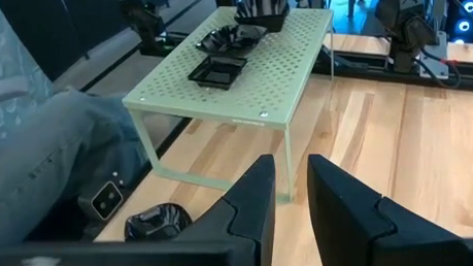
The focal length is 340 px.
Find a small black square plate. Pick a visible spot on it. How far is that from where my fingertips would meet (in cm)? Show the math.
Where the fingertips would meet: at (298, 172), depth ~ 10.9 cm
Small black square plate: at (216, 72), depth ~ 45.0 cm
Ahead = object depth - fingertip depth = 45.0 - 10.9 = 34.1 cm
Right of the fingertips ~ -7.6 cm
Down from the fingertips ~ -7.5 cm
Distance = sqrt(ahead**2 + right**2 + down**2) = sqrt(34.1**2 + (-7.6)**2 + (-7.5)**2) = 35.7 cm
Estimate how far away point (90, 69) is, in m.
2.77
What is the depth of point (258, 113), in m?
0.40
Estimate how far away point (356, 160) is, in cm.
52.2
